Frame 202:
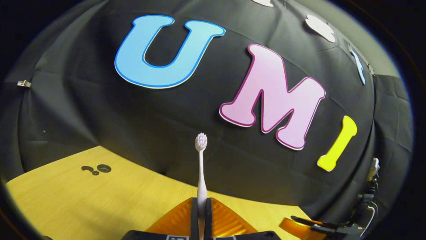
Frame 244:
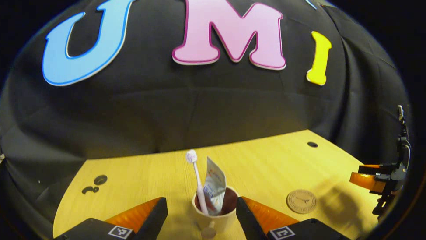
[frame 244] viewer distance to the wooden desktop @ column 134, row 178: 13 inches
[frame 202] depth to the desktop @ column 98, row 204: 7 inches
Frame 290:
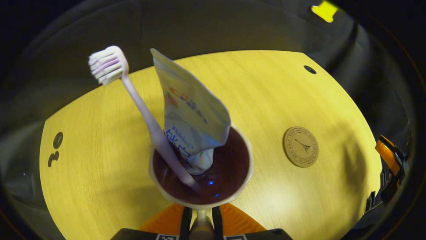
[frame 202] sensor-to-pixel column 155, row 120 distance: 17 inches
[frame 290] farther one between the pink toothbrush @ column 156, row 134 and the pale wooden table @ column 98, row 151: the pale wooden table
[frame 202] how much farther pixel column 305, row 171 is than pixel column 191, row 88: 3 inches
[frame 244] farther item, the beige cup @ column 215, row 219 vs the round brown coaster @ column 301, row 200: the round brown coaster
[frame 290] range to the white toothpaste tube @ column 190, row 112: 3 inches
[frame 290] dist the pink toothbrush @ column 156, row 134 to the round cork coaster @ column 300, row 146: 10 inches
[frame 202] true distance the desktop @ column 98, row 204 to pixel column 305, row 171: 30 inches
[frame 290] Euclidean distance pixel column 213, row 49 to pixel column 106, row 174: 17 inches
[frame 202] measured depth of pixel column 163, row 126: 17 inches
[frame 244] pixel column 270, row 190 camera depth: 12 inches
